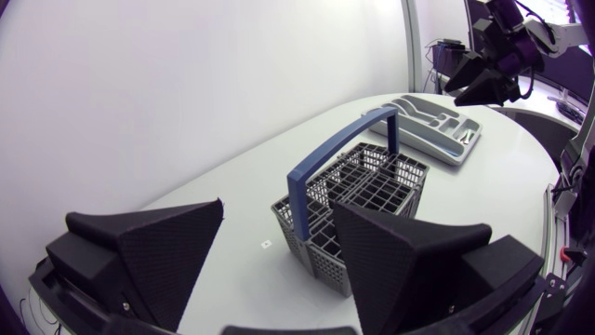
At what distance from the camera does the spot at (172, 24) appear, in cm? 45.7 centimetres
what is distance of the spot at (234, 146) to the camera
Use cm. 70.7 centimetres
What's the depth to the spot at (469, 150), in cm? 41.4 centimetres
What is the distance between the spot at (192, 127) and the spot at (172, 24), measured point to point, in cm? 32.4 centimetres
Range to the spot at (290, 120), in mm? 812 millimetres
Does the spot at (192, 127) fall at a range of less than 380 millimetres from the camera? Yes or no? No
